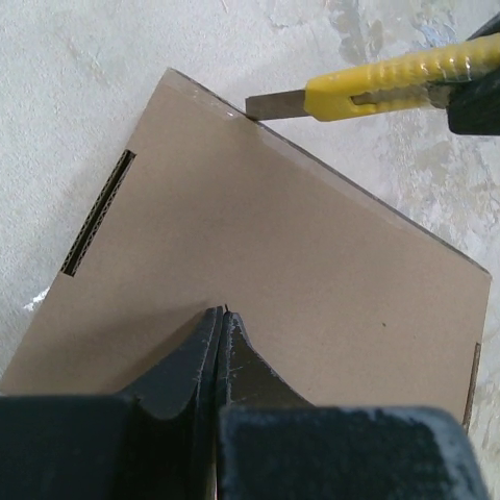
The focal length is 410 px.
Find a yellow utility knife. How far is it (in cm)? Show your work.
Position in the image: (406, 82)
Endpoints: (405, 56), (417, 106)
Size in pixels = sqrt((417 - 405)^2 + (106 - 56)^2) = 51 px
Real size ≈ 1.6 cm
Depth = focal length * real size / size in pixels = 410 * 1.6 / 51 = 12.9 cm
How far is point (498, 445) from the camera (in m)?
0.254
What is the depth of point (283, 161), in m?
0.179
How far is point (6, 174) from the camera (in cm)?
16.1
